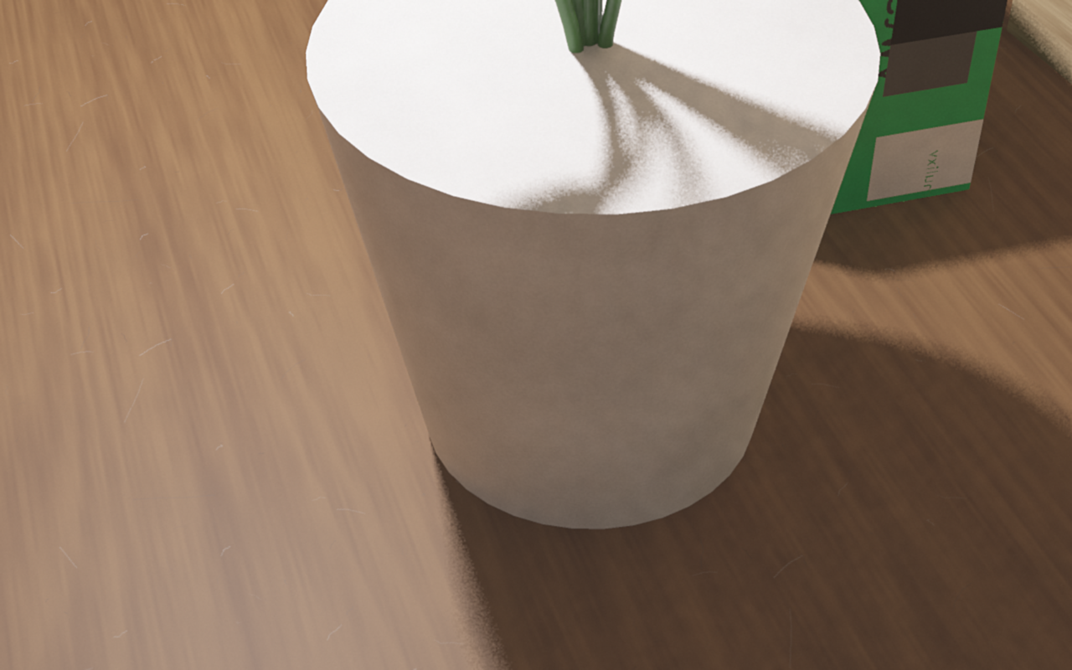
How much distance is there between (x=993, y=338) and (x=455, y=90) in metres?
0.213

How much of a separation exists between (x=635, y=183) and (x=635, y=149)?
0.043ft

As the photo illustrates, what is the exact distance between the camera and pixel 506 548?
0.445 m

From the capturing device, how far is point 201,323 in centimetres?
51.8

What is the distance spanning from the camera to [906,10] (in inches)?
19.82

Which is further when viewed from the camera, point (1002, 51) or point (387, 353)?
point (1002, 51)

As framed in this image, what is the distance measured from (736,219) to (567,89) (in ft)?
0.183

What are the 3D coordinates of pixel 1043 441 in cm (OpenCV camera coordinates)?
(15.0, 3.2, 47.1)

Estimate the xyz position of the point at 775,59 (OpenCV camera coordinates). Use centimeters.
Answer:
(5.9, -6.8, 39.2)

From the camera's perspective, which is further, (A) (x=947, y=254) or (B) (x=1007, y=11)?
(B) (x=1007, y=11)

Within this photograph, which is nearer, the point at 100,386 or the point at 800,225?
the point at 800,225

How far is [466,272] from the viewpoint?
37.4 cm

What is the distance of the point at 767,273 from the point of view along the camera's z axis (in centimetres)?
38.6

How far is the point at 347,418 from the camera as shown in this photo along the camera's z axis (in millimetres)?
484

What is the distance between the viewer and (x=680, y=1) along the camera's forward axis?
413 millimetres

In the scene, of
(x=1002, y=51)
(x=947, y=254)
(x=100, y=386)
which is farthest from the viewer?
(x=1002, y=51)

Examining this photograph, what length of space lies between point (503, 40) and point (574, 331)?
3.07 inches

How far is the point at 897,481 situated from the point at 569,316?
0.448ft

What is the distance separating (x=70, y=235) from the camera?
553mm

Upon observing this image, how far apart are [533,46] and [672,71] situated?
0.118 feet

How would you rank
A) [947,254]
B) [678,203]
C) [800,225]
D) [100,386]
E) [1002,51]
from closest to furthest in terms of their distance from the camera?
[678,203], [800,225], [100,386], [947,254], [1002,51]

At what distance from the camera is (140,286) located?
0.532 meters

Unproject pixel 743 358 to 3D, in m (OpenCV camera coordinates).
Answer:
(0.053, 0.006, 0.410)
